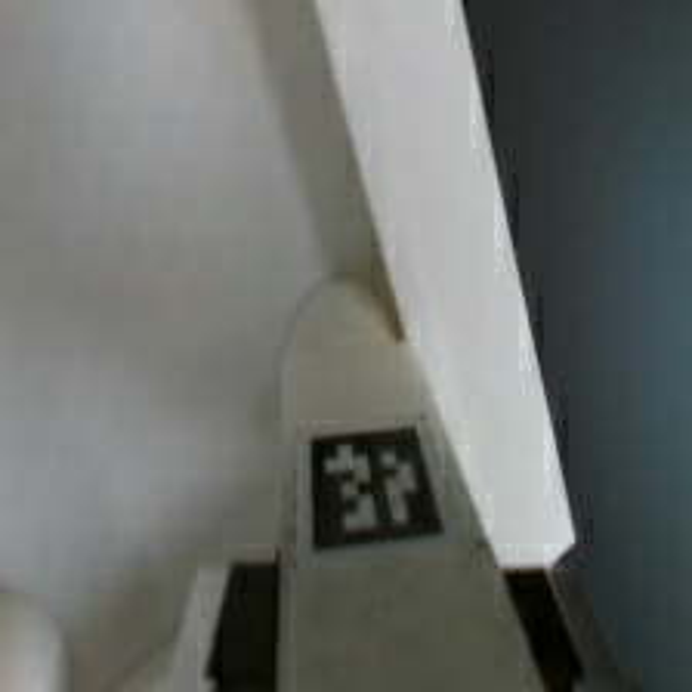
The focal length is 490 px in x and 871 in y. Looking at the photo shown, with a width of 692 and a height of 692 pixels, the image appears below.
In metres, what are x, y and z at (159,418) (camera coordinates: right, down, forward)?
(-0.056, 0.013, 0.142)

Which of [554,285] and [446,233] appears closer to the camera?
[446,233]

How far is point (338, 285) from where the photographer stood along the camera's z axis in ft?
0.445

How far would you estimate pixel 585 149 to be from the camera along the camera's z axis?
5.52 inches

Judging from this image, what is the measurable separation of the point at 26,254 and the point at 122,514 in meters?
0.049

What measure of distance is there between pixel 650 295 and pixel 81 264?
0.165 m

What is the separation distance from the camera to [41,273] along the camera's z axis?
0.429 feet

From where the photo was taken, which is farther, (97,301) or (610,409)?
(610,409)

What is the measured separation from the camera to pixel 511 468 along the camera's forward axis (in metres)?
0.125

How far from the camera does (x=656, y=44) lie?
0.445 feet

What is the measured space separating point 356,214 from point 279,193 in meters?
0.021

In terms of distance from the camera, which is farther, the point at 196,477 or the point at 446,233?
the point at 196,477

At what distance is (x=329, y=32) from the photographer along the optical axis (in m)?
0.101

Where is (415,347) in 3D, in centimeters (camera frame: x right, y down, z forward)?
(1.5, 0.1, 11.5)

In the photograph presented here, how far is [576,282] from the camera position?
0.485 ft

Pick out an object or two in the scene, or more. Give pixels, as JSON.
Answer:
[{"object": "tagged leg", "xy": [372, 437]}]

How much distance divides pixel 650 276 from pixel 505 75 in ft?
0.196

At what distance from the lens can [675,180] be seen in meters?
0.144
